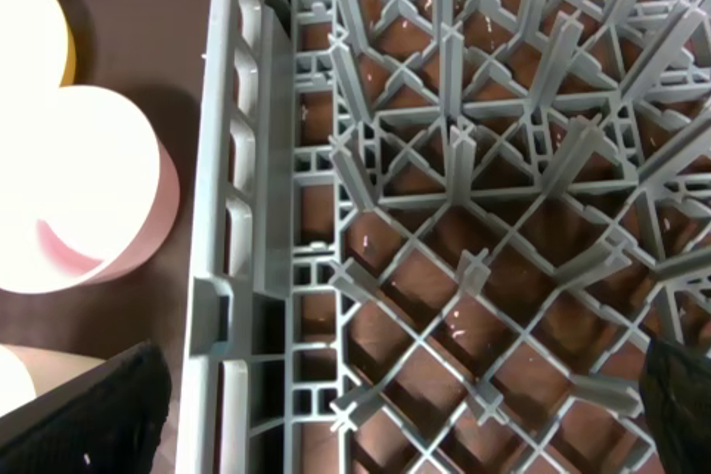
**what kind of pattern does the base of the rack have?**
it has an open lattice of crisscrossing bars.

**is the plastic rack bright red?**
no, it's grey

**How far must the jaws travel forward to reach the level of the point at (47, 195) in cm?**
About 20.0 centimetres.

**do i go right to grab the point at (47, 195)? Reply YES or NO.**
NO.

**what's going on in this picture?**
a grey plastic rack with upright prongs sits on a brown surface, with a few round, cup-like items to its left and dark gripper fingers at the lower edges.

